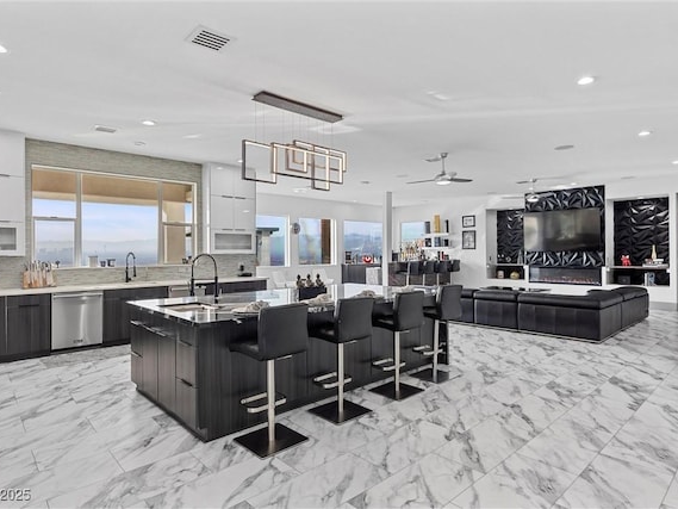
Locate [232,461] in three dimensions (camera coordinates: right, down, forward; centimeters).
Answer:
(-69, 135, 286)

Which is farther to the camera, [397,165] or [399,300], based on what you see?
[397,165]

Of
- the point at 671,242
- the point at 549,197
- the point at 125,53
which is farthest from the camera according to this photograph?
the point at 549,197

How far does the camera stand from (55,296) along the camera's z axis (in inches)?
227

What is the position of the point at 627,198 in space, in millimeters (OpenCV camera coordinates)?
(6573, -1275, 9911)

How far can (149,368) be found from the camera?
3945mm

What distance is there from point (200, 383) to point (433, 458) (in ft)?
5.55

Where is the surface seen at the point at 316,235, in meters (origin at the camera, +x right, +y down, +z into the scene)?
(-0.69, -0.58, 13.45)

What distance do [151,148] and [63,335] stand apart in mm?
2863

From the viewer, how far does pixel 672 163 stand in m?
7.69

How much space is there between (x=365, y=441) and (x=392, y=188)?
320 inches

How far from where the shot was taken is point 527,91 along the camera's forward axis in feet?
13.7

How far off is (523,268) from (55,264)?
37.5ft

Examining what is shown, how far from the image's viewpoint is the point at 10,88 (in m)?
4.12

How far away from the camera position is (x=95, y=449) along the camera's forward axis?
120 inches

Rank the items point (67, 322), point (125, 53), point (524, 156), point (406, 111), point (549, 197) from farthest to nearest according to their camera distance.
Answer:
point (549, 197), point (524, 156), point (67, 322), point (406, 111), point (125, 53)

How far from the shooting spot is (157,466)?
9.21 ft

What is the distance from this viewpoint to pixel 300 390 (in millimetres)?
3807

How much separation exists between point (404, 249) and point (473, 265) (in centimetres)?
235

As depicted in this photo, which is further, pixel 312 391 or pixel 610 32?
pixel 312 391

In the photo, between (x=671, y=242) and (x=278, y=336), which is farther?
(x=671, y=242)

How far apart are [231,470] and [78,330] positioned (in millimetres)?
4248

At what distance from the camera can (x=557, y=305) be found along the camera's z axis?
661 centimetres
